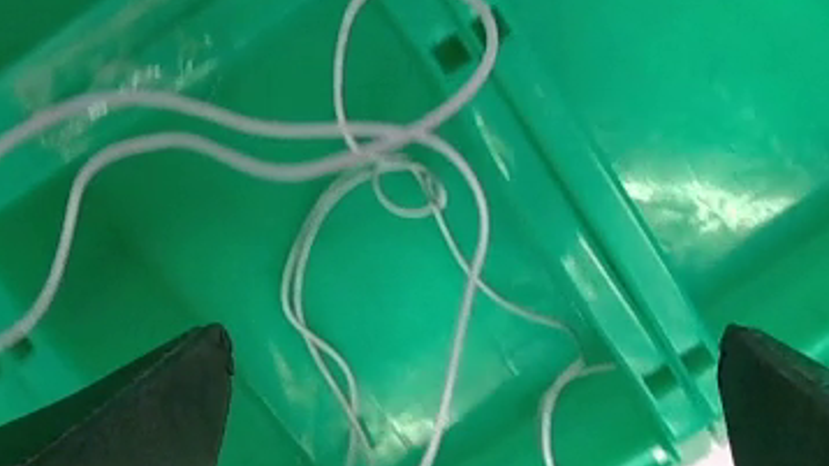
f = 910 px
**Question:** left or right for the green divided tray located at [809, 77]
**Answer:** right

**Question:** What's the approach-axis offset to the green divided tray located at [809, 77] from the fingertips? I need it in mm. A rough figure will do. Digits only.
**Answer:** 132

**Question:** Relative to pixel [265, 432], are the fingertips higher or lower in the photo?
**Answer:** higher

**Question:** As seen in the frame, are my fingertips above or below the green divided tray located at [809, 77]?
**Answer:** below

